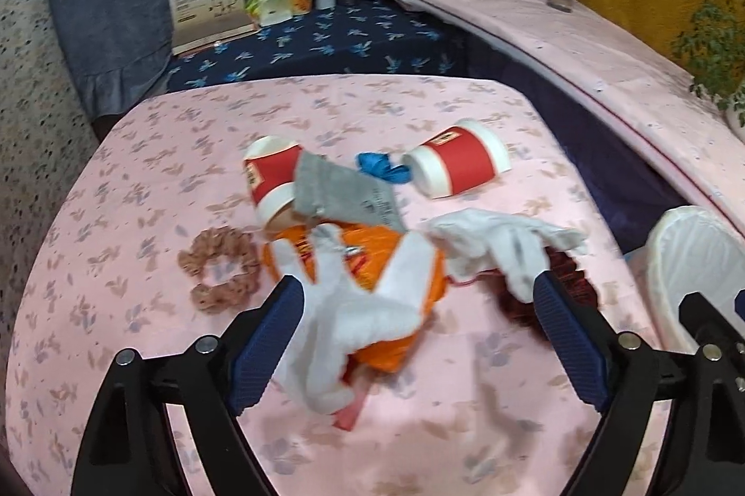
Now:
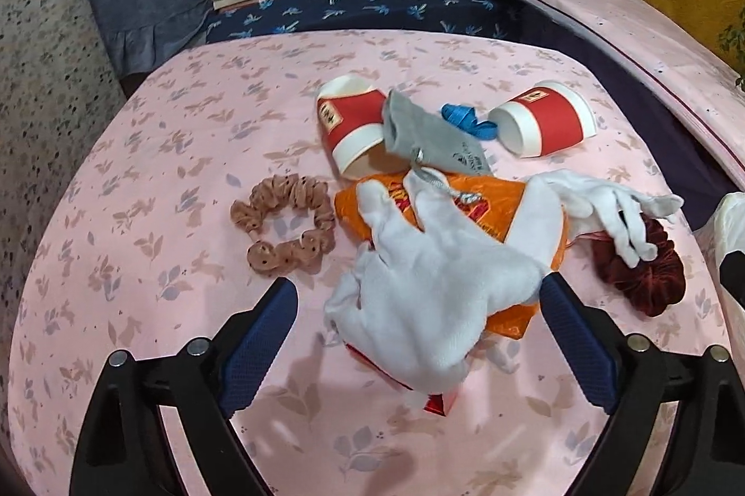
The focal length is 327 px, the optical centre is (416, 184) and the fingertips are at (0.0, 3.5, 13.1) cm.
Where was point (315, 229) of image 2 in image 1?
[243, 273]
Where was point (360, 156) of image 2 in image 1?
[279, 212]
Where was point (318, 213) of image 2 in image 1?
[245, 259]
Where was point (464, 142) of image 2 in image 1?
[375, 189]
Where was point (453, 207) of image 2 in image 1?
[339, 260]
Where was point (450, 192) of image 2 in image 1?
[337, 247]
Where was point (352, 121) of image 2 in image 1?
[272, 180]
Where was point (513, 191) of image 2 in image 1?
[391, 243]
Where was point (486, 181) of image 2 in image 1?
[374, 234]
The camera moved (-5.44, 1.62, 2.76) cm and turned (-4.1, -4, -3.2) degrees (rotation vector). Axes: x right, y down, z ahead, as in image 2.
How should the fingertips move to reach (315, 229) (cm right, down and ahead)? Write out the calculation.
Same point in image 1: (243, 273)
Lens distortion: too large to triangulate
Depth by eye ≈ 19.6 cm
Right of the camera ≈ -6.3 cm
Down from the camera ≈ 2.8 cm
From the fingertips = (right, down, depth) - fingertips = (-6.3, 2.8, 19.6) - (0.0, 3.5, 13.1) = (-6.3, -0.7, 6.5) cm
Between the fingers? no
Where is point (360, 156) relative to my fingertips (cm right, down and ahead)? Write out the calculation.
Same point in image 1: (279, 212)
Lens distortion: too large to triangulate
Depth by eye ≈ 20.9 cm
Right of the camera = (x - centre x) × depth / focal length = (360 - 416) × 20.9 / 327 = -3.6 cm
Down from the camera = (y - centre y) × depth / focal length = (156 - 184) × 20.9 / 327 = -1.8 cm
From the fingertips = (right, down, depth) - fingertips = (-3.6, -1.8, 20.9) - (0.0, 3.5, 13.1) = (-3.6, -5.3, 7.8) cm
Between the fingers? no
